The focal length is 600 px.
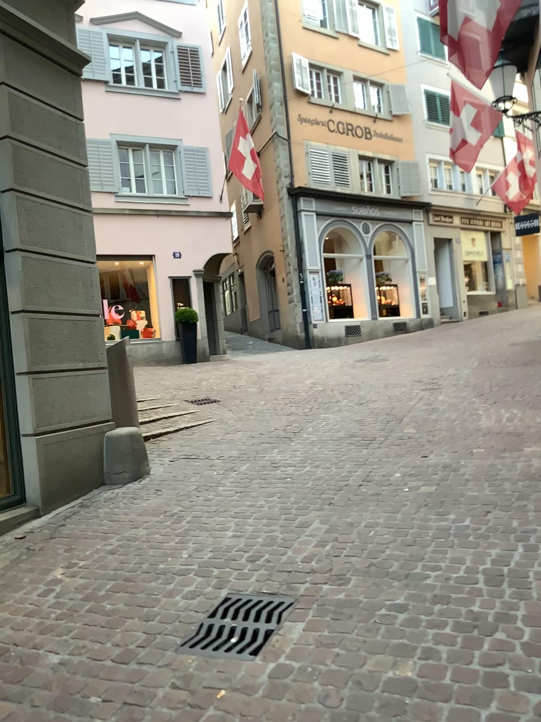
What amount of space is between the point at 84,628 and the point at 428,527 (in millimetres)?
1880

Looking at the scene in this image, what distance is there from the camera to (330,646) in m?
2.34

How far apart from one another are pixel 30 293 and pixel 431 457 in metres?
3.44

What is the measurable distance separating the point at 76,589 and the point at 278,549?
1.11 metres

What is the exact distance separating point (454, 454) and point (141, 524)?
251 centimetres

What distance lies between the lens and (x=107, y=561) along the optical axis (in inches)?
138

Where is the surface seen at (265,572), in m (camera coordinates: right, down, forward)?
(-0.02, 1.15, 3.12)

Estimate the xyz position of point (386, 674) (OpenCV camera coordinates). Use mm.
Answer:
(414, 1137, 2113)

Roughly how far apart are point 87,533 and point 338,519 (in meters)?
1.69

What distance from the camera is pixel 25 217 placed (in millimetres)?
4707

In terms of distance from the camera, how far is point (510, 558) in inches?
112

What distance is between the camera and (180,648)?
247 cm

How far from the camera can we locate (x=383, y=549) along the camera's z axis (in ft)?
10.4

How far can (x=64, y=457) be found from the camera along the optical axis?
4.91 metres

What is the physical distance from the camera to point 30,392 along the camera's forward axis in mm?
4598

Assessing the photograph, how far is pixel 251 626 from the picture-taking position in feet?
8.47

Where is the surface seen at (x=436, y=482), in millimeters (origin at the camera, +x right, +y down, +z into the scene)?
(1169, 901, 4160)
